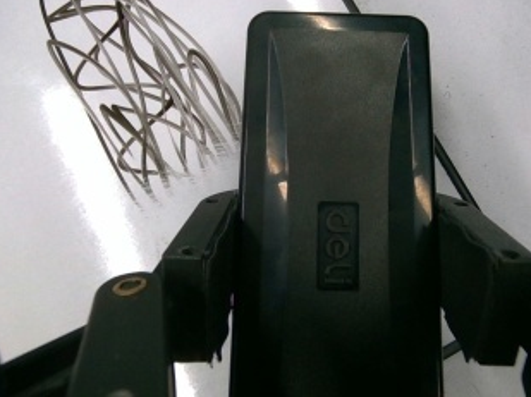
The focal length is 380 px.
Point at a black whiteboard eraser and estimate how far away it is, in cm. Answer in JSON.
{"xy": [334, 208], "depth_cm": 8.0}
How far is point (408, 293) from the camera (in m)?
0.078
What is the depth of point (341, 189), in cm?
8.0
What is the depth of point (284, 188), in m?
0.080
